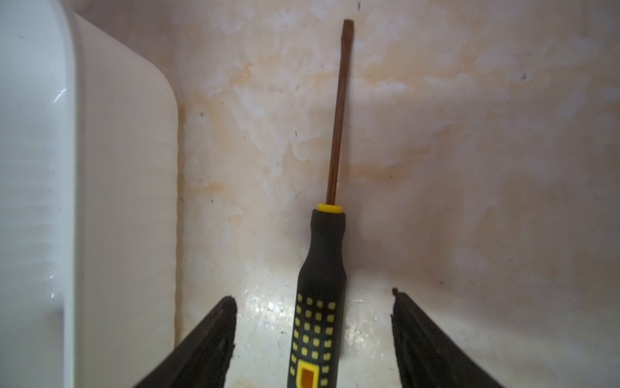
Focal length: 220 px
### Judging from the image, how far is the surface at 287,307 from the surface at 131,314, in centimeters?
8.7

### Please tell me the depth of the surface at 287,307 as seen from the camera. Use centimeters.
13.5

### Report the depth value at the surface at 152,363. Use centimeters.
13.8

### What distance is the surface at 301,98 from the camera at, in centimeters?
12.8

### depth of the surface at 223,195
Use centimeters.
14.6

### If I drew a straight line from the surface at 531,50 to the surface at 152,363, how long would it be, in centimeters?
26.0

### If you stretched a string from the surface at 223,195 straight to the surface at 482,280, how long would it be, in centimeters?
15.1

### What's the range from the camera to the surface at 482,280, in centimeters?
10.4

